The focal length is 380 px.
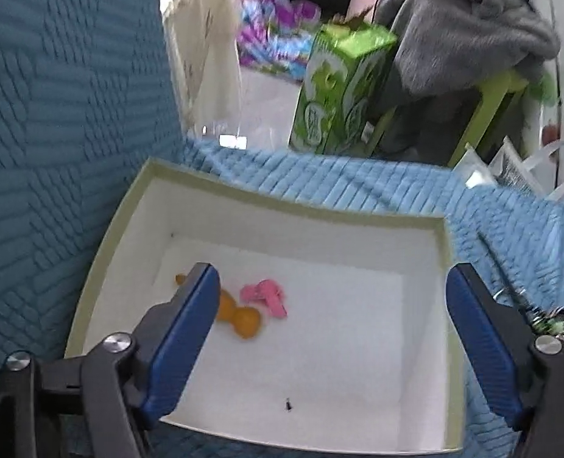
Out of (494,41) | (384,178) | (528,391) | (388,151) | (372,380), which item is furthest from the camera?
(388,151)

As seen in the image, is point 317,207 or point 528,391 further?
point 317,207

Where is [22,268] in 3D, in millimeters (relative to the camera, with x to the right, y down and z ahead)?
(-142, 27, 168)

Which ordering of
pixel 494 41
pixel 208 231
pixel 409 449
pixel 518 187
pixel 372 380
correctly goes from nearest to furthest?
pixel 409 449
pixel 372 380
pixel 208 231
pixel 494 41
pixel 518 187

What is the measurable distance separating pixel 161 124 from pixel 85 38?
0.148m

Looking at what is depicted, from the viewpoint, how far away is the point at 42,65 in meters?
0.159

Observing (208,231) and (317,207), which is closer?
(317,207)

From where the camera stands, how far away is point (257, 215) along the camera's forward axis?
297 mm

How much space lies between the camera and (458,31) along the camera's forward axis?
58.3 cm

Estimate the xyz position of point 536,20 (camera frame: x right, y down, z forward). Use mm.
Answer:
(490, -393, 519)

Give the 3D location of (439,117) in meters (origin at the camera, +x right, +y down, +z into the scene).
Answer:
(0.446, -0.312, 0.965)

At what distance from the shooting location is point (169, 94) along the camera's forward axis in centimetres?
34.4

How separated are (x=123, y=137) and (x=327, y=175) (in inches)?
9.20

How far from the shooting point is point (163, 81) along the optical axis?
0.324 metres

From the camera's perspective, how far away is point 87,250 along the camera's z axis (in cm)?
23.9

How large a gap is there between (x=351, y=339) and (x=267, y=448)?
0.123 m

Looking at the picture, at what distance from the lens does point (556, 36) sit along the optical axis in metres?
0.509

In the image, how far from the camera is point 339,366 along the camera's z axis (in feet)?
1.010

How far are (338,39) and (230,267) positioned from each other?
0.570 m

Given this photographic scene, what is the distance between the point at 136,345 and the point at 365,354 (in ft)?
0.880

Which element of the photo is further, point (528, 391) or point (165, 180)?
point (165, 180)

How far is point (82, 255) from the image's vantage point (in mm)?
232

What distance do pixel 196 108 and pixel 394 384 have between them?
0.586m
